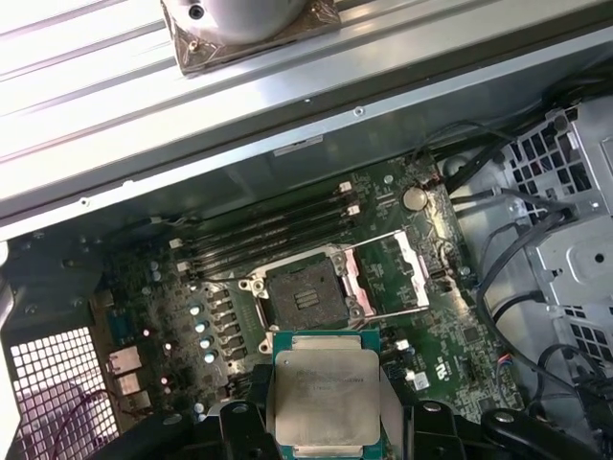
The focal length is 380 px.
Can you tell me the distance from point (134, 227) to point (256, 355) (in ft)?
0.464

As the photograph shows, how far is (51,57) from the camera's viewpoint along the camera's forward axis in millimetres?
368

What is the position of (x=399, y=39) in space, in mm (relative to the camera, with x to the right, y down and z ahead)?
(91, -184, 358)

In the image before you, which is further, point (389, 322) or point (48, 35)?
point (48, 35)

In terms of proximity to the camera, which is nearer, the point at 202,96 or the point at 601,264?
the point at 601,264

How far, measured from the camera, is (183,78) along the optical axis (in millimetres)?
364

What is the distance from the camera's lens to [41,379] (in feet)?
0.746

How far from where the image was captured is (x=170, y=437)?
9.9 cm

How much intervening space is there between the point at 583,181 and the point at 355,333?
8.03 inches

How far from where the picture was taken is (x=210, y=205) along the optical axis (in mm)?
308

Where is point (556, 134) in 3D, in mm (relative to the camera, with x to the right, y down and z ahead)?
(178, -70, 265)

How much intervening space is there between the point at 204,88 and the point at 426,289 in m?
0.275

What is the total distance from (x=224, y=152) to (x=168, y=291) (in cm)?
18.7

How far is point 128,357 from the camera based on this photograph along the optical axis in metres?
0.292

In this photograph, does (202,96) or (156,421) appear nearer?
(156,421)

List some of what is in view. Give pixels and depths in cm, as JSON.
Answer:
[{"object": "green motherboard", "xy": [450, 356], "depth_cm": 31.5}]

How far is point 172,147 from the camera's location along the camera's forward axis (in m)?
0.180

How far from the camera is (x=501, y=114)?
309mm
